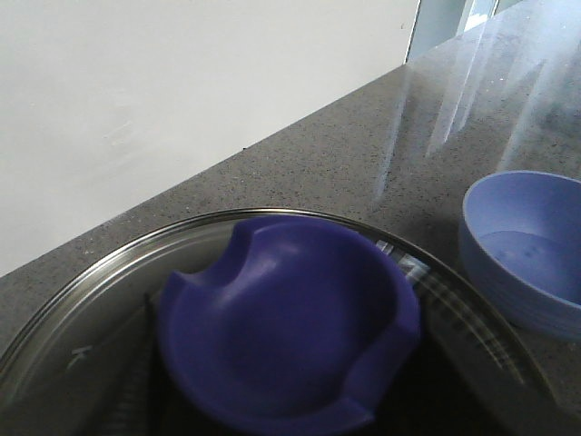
I need the distance from the fingertips to the lid near [92, 301]. Use centimetres.
Answer:
9.0 centimetres.
